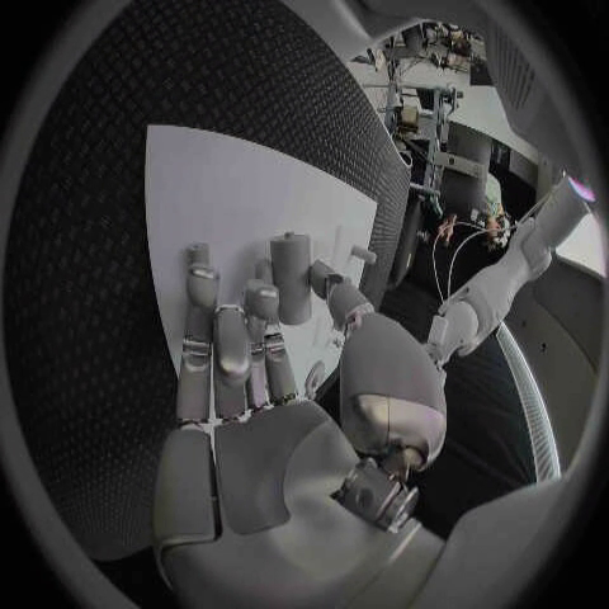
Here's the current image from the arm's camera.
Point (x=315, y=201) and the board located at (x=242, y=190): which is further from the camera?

point (x=315, y=201)

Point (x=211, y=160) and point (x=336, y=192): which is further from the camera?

point (x=336, y=192)

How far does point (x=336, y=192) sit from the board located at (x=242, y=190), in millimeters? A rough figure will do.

approximately 136 millimeters

